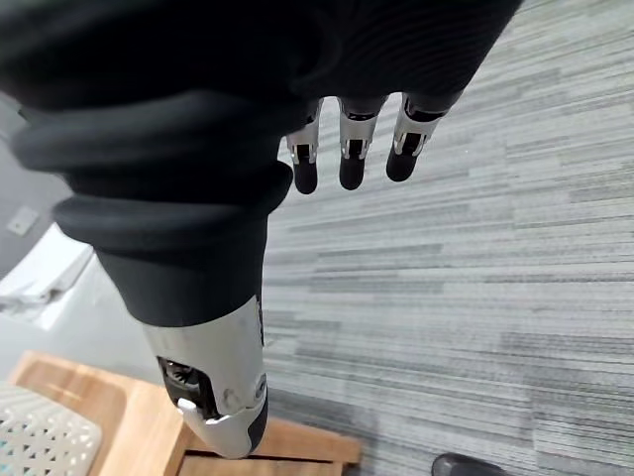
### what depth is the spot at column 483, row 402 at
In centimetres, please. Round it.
54

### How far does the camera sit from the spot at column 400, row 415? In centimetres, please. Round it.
58

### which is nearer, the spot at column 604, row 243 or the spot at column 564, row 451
spot at column 564, row 451

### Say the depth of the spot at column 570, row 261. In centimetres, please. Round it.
59

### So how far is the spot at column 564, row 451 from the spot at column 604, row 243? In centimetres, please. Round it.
40

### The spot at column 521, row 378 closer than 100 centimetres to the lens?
yep

